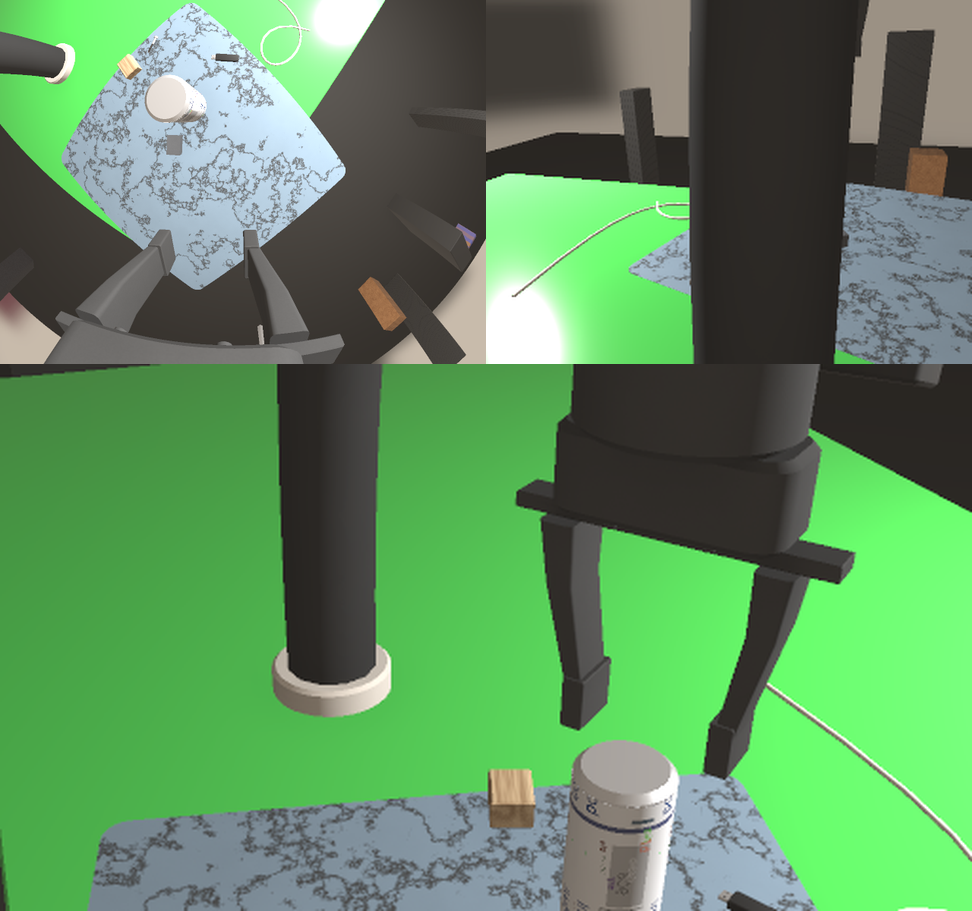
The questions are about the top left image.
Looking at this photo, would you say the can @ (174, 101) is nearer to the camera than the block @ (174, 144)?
yep
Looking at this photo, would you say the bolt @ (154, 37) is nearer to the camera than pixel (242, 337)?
yep
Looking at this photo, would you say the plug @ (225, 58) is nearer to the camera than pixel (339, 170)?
yep
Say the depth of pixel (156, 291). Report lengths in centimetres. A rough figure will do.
around 154 centimetres
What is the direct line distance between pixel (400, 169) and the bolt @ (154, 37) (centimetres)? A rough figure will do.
around 174 centimetres
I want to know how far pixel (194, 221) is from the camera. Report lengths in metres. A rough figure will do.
around 0.38 metres
